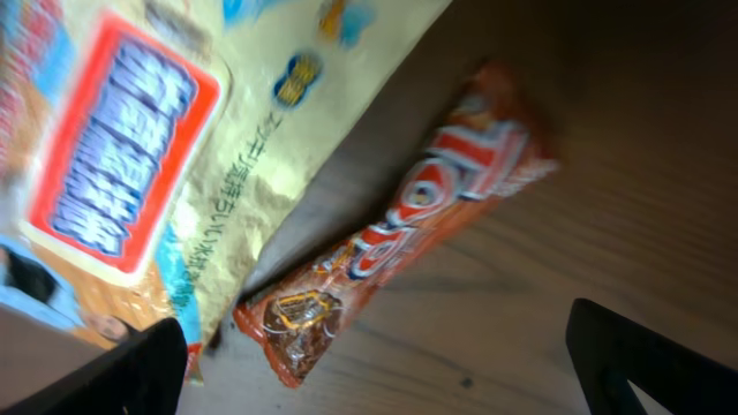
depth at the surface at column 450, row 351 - 8 inches
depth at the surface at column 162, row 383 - 3 inches
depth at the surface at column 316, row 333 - 7 inches
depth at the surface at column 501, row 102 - 5 inches
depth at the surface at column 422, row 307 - 7 inches
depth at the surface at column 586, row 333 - 3 inches
